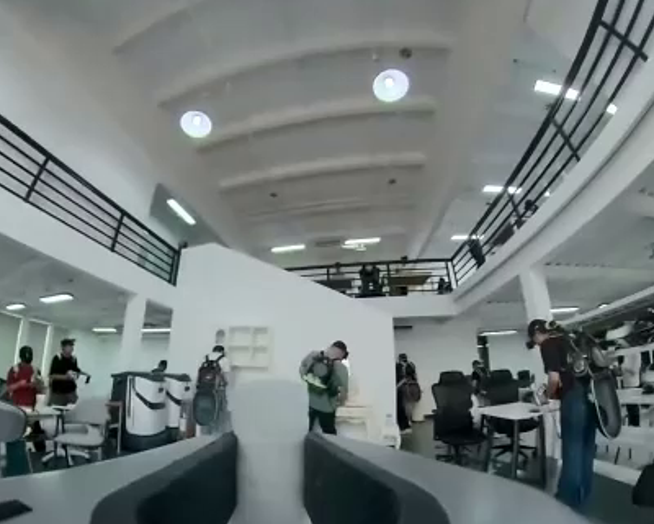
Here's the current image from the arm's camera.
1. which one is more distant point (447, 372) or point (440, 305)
point (440, 305)
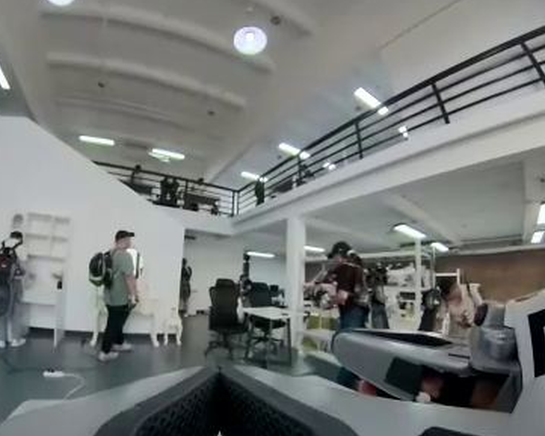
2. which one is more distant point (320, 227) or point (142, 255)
point (320, 227)
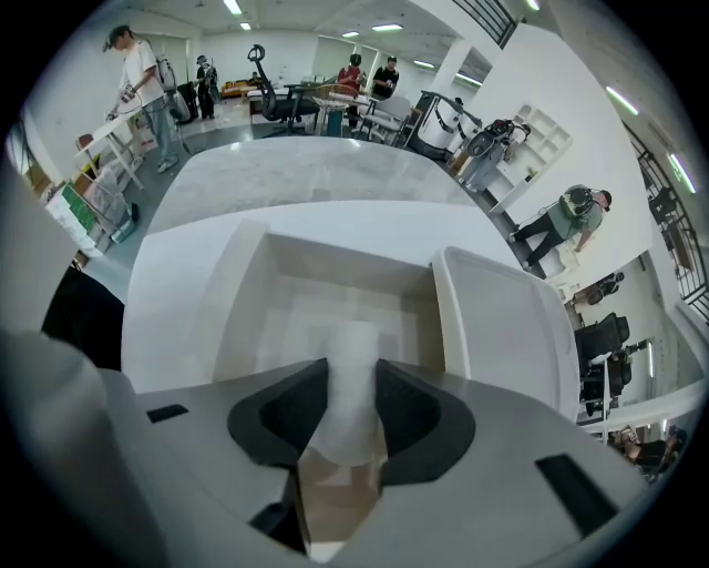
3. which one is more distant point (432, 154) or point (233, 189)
point (432, 154)
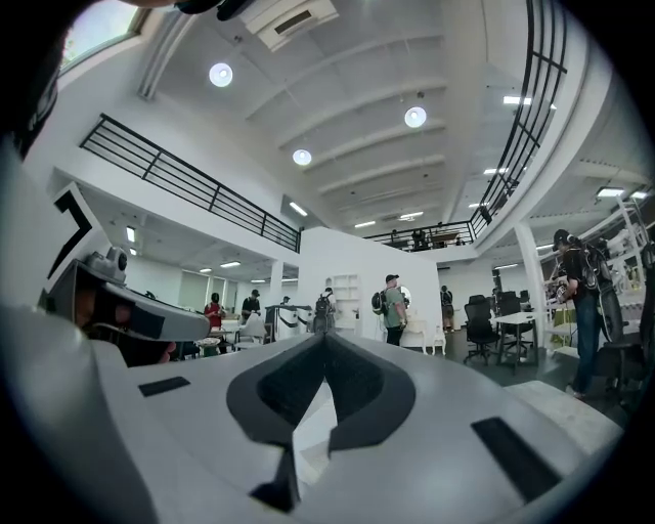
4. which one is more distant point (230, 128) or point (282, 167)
point (282, 167)
